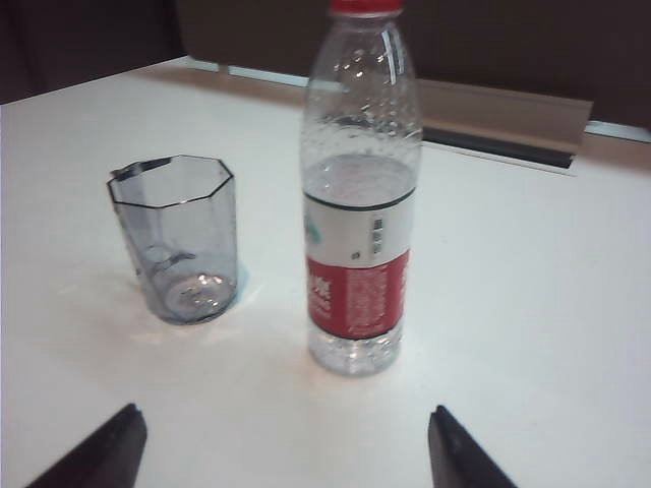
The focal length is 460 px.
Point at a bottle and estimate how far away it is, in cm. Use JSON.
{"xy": [362, 129], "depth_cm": 21.0}
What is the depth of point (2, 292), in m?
0.374
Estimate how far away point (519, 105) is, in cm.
63.4
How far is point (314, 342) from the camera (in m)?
0.297
